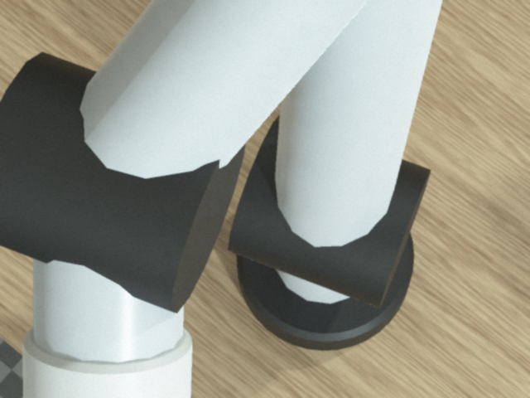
* **distance camera to pixel [176, 27]:** 62.9 cm
* **pixel [251, 155] depth:** 108.5 cm
* **pixel [403, 5] distance from lens:** 65.6 cm
* **pixel [192, 306] depth:** 105.4 cm
* **estimated 3D distance, pixel [176, 27] to pixel [251, 155]:** 45.9 cm
* **greater camera distance (pixel [354, 115], pixel [330, 300]):** pixel [330, 300]
* **pixel [272, 327] camera distance:** 102.6 cm
